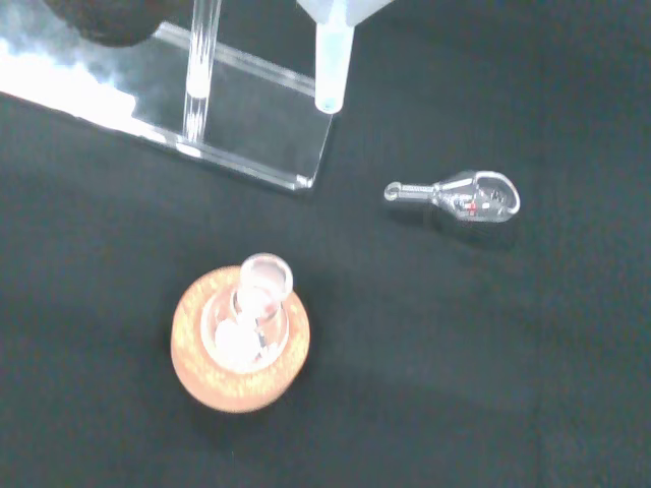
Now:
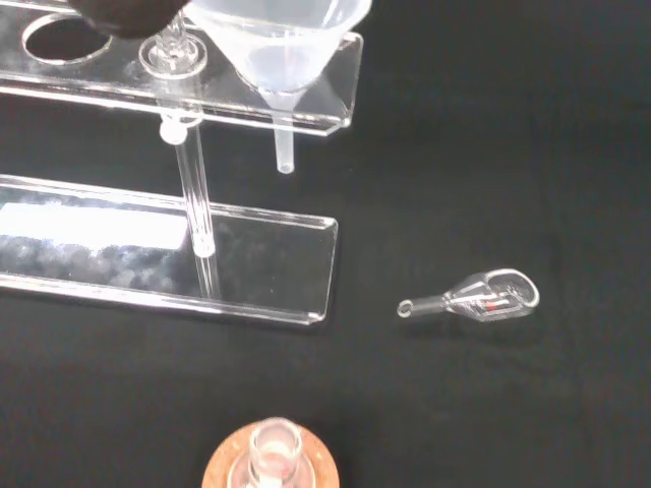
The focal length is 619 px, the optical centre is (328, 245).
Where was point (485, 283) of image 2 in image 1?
[473, 182]
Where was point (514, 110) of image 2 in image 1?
[527, 23]
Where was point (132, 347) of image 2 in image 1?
[109, 171]
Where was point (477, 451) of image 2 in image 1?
[437, 335]
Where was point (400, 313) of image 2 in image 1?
[386, 195]
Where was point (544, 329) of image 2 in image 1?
[517, 239]
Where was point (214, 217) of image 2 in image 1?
[213, 58]
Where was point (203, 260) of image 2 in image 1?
[194, 100]
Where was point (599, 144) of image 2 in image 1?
[599, 77]
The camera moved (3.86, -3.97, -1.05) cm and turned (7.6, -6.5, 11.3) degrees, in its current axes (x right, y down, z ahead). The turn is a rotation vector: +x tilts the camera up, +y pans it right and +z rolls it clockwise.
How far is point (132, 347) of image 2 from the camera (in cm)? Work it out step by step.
In image 1: (109, 171)
Lens distortion: small
Corrected for the turn = (109, 171) rotated by (-7.6, 6.5, -11.3) degrees = (184, 290)
Parallax in y = 290 - 347 = -57 px
Pixels from centre = 290 - 245 = 45 px
Depth = (focal length × move down - pixels from centre × move ahead) / parallax = (619 × (-3.97) - 45 × (-1.05)) / (-57) = (-2457.43 - (-47.25)) / (-57) = -2410.18 / (-57) = 42.3 cm
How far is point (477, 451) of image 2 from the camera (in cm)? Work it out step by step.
In image 1: (437, 335)
Lens distortion: small
Corrected for the turn = (437, 335) rotated by (-7.6, 6.5, -11.3) degrees = (540, 393)
Parallax in x = 540 - 477 = 63 px
Pixels from centre = 540 - 328 = 212 px
Depth = (focal length × move right - pixels from centre × move ahead) / parallax = (619 × 3.86 - 212 × (-1.05)) / 63 = (2389.34 - (-222.6)) / 63 = 2611.94 / 63 = 41.5 cm
